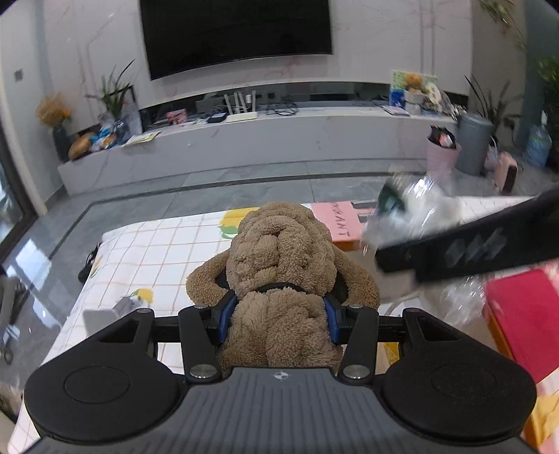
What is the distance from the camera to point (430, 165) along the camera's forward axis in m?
1.292

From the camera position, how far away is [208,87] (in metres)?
1.481

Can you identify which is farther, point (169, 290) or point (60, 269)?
point (60, 269)

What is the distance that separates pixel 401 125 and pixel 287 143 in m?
0.729

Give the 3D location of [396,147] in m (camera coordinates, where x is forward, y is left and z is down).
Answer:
(1.499, -0.746, -0.567)

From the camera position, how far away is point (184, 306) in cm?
33.3

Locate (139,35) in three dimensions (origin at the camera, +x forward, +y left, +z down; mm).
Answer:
(1162, 936, -1331)

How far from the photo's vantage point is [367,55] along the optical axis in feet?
4.372

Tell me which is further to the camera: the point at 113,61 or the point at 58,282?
the point at 113,61

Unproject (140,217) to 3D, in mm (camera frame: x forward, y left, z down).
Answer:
(1283, 764, -96)

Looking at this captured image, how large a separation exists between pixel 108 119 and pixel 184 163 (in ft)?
2.487

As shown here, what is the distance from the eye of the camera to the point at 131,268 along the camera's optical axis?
0.397 meters

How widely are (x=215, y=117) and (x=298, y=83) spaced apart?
0.578 metres

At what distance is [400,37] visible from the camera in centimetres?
122.1

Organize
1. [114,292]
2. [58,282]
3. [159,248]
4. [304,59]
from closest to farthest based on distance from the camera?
[114,292]
[159,248]
[58,282]
[304,59]

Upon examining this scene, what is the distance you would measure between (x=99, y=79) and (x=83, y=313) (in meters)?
1.970

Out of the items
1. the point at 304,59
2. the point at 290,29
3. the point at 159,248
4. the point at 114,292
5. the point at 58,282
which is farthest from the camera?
the point at 304,59

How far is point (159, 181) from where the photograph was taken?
1.604 meters

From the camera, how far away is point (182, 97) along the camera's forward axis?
151.2 centimetres

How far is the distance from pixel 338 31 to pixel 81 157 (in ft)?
6.577

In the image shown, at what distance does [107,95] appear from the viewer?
132.8cm

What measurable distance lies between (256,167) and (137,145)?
32.39 inches

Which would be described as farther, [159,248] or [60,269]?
[60,269]
